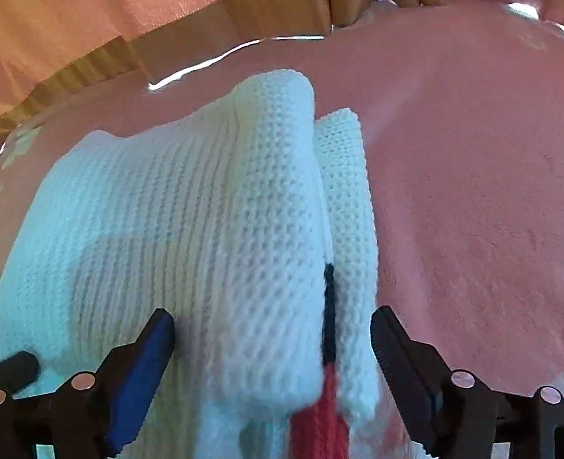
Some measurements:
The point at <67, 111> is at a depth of 463 millimetres.
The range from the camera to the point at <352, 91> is 267 millimetres.
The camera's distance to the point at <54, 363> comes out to 130 millimetres.
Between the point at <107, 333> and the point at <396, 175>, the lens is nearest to the point at <107, 333>.
